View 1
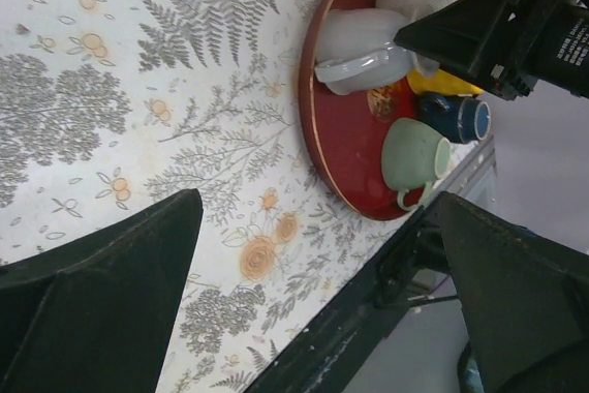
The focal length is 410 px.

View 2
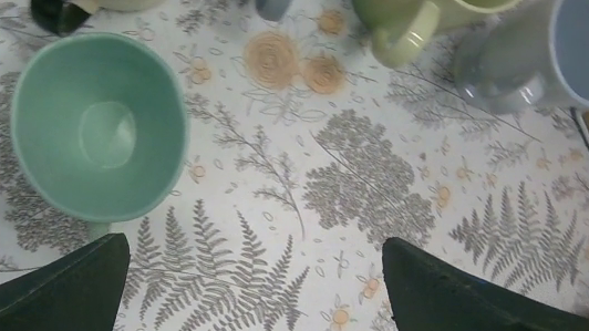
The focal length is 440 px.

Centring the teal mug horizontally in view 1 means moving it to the left.
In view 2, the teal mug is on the left.
